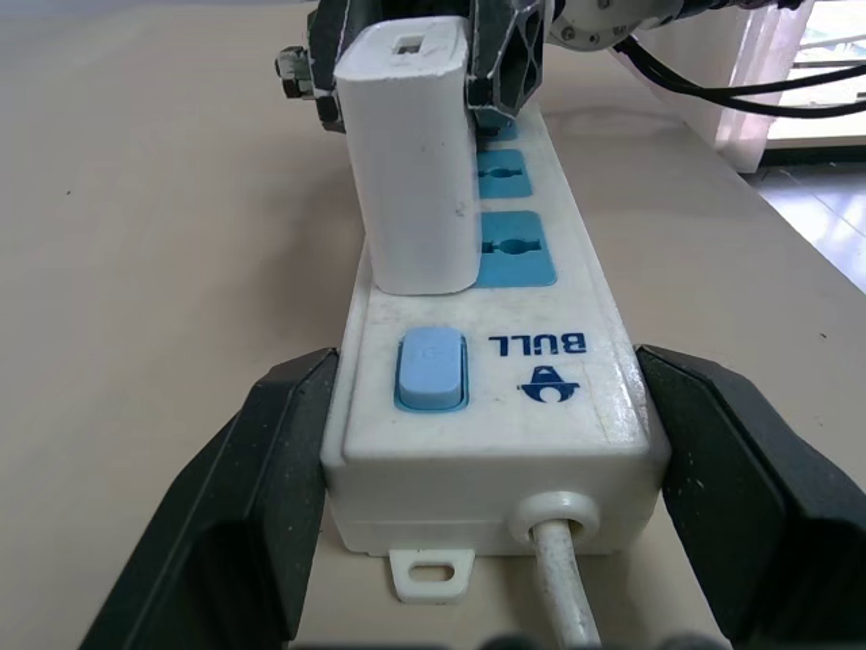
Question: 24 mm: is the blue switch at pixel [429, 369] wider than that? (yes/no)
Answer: no

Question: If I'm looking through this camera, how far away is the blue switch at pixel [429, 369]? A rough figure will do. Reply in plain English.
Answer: Relative to the camera, the blue switch at pixel [429, 369] sits at a depth of 9 cm.

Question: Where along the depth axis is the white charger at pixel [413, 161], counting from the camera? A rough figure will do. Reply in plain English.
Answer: The white charger at pixel [413, 161] is at a depth of 9 cm.

